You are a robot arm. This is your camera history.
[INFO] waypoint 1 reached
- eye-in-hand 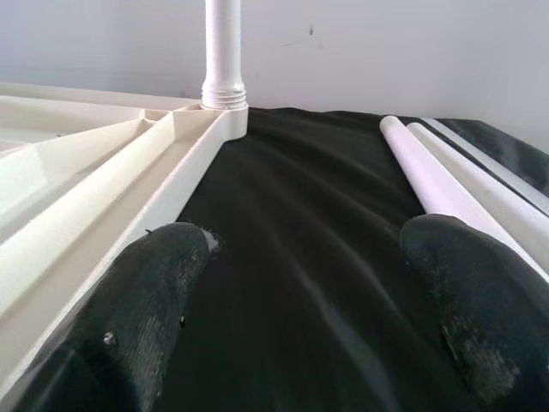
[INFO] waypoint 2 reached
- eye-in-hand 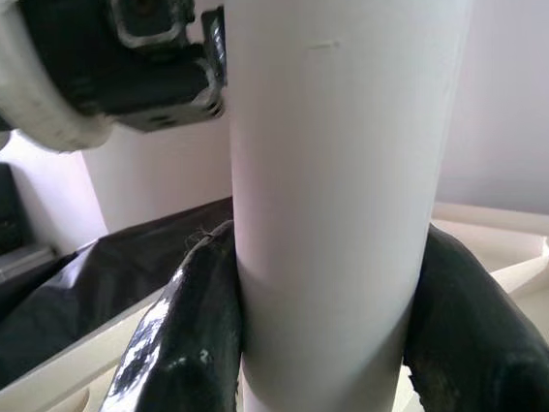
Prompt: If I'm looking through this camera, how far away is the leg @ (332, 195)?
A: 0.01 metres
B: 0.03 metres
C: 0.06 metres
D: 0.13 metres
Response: C

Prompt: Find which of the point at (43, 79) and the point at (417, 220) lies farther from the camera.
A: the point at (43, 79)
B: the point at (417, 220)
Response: A

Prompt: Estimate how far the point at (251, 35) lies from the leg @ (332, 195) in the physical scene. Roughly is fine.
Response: 0.03 metres

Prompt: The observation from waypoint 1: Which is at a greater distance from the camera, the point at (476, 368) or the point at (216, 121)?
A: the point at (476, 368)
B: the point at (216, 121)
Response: B

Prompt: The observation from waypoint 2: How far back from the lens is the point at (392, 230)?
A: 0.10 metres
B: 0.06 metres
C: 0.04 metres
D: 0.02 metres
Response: B

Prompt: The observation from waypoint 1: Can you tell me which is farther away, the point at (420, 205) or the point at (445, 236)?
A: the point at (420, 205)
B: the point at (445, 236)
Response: A

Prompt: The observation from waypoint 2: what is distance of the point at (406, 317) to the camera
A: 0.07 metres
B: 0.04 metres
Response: A

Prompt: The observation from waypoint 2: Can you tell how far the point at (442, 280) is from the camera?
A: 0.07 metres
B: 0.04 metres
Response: A

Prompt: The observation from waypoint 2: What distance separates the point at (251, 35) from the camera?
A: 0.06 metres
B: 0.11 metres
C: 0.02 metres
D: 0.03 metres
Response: A

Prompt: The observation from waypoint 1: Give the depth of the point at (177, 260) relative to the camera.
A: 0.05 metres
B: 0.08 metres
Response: B

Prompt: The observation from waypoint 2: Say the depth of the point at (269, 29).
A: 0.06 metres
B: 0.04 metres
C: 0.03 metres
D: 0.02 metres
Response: A

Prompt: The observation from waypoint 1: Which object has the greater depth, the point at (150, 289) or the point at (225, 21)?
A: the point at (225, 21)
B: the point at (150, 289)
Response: A

